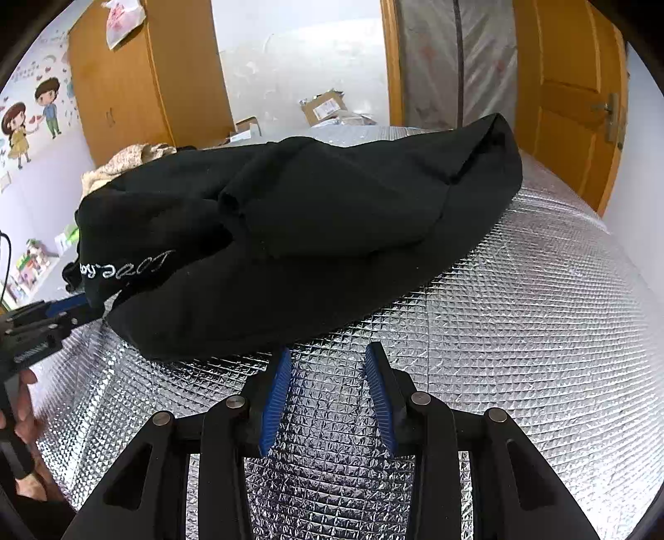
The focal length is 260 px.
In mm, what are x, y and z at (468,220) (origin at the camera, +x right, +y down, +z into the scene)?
(118, -55, 193)

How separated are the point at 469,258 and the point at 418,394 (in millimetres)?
138

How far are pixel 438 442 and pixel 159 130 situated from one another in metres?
1.38

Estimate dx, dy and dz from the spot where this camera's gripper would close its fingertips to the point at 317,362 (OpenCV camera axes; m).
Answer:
(-0.009, 0.006, 0.008)

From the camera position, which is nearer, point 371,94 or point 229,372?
point 229,372

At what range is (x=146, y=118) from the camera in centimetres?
78.5

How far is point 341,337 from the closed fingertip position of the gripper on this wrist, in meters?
0.02

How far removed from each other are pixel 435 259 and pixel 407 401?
120 millimetres

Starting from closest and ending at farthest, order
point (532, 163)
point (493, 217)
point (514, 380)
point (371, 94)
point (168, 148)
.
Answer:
point (514, 380) < point (493, 217) < point (532, 163) < point (168, 148) < point (371, 94)

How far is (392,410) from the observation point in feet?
0.24

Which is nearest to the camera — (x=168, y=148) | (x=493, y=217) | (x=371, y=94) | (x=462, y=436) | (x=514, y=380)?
(x=462, y=436)

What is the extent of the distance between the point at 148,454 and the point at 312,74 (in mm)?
1544

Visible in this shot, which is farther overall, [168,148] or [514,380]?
[168,148]

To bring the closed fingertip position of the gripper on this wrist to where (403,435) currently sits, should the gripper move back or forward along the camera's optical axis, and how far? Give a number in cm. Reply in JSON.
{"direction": "back", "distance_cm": 6.4}

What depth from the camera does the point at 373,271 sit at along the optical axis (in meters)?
0.16

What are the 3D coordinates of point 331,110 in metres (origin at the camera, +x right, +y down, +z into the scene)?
(0.004, -0.864, 1.059)

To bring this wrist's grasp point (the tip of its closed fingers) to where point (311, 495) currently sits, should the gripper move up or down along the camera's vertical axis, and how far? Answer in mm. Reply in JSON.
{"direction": "down", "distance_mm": 59}

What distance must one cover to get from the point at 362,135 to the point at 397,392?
493 mm

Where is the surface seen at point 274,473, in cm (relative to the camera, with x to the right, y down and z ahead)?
(-2.7, 8.9, 9.6)

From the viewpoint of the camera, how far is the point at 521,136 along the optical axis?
1.02m

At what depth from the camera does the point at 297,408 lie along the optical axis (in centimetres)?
12.0

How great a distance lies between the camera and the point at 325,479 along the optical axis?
93 millimetres

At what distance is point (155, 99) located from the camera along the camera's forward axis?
0.72m

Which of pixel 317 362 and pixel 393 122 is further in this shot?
pixel 393 122

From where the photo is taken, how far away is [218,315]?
0.452ft

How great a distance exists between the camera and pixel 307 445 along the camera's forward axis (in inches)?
4.16

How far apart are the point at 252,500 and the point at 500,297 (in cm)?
19.1
